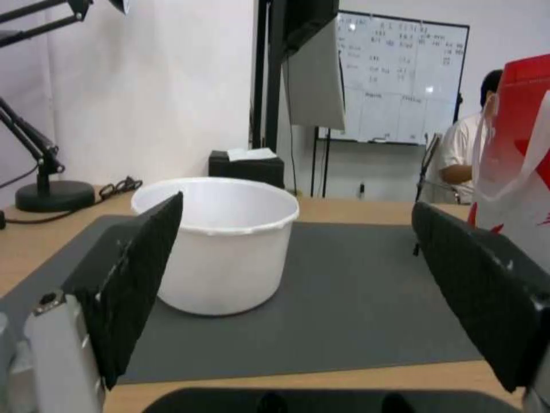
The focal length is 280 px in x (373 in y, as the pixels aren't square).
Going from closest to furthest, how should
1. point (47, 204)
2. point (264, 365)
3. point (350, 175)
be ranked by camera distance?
point (264, 365) < point (47, 204) < point (350, 175)

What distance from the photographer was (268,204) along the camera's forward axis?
468 mm

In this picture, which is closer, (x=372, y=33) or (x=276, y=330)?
(x=276, y=330)

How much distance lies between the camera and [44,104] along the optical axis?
71.6 cm

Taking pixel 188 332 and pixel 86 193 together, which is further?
pixel 86 193

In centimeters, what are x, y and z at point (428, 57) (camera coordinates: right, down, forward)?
(158.5, -115.8, 287.7)

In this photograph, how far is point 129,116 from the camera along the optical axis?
78.2 centimetres

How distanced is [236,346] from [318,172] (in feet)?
9.61

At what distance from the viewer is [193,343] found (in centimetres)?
29.7

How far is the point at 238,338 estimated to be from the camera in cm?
30.9

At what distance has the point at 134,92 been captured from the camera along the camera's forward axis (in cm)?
77.4

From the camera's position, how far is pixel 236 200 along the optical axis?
48.8 centimetres

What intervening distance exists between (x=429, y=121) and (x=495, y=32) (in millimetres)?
953

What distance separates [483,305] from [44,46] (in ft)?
3.14

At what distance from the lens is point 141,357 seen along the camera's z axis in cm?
27.4

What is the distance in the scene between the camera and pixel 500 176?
0.47 meters

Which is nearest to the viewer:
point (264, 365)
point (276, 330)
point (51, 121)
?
point (264, 365)

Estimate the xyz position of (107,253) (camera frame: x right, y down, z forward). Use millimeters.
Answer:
(-51, 11, 83)

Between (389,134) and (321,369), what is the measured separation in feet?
9.96

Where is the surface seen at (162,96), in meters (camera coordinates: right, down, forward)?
(-0.323, -0.233, 0.786)

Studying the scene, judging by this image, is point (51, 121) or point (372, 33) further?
point (372, 33)

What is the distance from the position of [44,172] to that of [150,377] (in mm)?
566

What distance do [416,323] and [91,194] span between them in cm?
69.7
